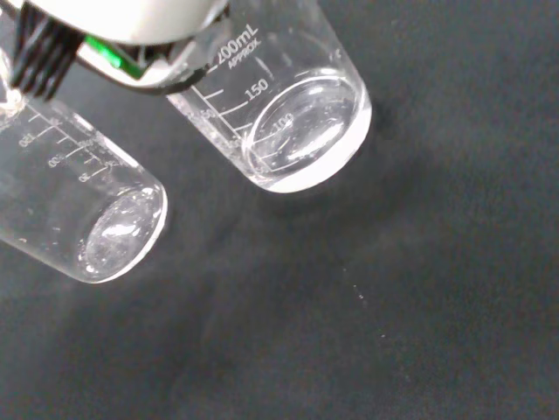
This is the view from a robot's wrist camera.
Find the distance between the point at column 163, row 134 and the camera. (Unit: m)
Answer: 0.299 metres
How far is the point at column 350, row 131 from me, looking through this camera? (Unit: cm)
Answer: 20.4 centimetres
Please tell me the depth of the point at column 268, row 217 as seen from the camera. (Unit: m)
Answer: 0.219 metres
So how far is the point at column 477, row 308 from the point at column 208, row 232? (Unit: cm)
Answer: 12.1 centimetres
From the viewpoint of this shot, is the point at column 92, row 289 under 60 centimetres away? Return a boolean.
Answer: True
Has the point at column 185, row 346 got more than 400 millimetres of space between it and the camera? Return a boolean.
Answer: False
